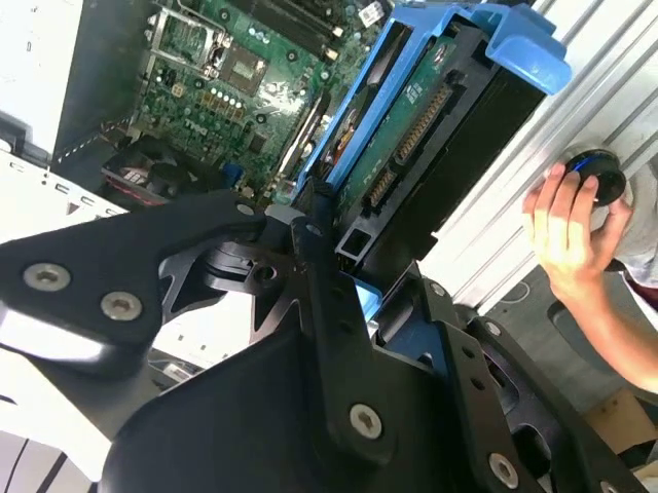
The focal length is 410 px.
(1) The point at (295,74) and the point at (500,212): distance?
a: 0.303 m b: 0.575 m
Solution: a
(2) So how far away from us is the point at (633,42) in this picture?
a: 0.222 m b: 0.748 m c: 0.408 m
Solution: c
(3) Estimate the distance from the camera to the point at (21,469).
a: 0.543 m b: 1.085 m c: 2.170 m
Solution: b
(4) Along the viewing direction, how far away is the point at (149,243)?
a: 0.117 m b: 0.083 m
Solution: b
